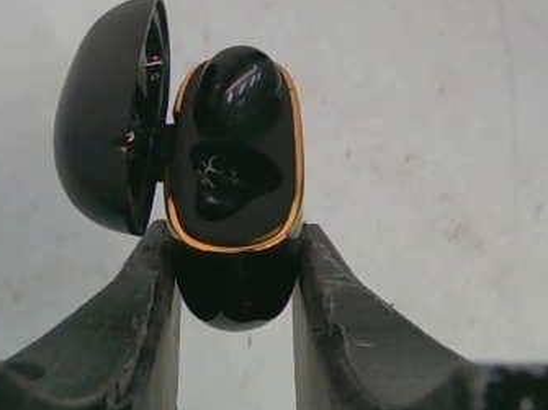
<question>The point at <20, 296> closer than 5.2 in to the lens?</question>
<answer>no</answer>
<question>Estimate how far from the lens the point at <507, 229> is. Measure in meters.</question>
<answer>around 0.294 m</answer>
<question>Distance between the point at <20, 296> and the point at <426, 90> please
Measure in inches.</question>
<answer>around 7.6 in</answer>
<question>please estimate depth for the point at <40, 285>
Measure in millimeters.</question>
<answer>around 247 mm</answer>
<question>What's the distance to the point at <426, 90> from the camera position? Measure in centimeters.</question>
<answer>around 31.9 cm</answer>
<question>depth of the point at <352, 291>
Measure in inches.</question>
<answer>around 4.2 in</answer>
